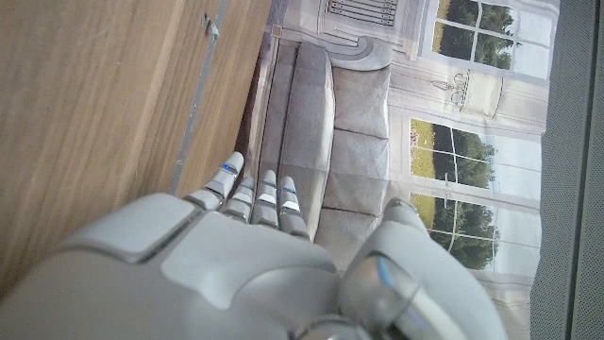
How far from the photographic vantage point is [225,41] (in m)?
0.300

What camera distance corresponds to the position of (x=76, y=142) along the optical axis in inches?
4.97

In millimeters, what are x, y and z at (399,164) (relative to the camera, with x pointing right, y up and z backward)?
(238, 29, -527)

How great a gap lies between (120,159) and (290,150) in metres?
0.362

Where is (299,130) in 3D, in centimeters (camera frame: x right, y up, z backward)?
(-1.3, 10.5, -51.0)

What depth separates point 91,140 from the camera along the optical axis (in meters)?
0.135

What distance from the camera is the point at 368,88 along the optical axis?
0.562 metres

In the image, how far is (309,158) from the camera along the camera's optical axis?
1.658ft

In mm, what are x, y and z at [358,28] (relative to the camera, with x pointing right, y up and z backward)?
(142, 367, -561)

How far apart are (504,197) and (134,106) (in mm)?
780

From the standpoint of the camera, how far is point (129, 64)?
15.0 centimetres

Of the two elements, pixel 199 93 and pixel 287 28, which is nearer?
pixel 199 93

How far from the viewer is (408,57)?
0.573 metres

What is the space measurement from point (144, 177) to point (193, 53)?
0.131 metres

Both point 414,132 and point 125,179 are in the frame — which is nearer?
point 125,179

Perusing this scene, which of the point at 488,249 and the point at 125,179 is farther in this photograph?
the point at 488,249

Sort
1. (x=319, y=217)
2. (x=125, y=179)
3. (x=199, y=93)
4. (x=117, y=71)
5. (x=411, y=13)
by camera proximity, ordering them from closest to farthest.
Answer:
(x=117, y=71)
(x=125, y=179)
(x=199, y=93)
(x=319, y=217)
(x=411, y=13)

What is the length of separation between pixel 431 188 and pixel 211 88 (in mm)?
525

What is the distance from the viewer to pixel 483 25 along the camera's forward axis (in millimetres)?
589

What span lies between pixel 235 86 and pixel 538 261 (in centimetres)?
87.5

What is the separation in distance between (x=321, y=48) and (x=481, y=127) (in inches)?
19.61

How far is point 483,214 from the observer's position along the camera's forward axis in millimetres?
546

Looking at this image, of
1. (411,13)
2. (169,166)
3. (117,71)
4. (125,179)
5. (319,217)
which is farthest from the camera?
(411,13)
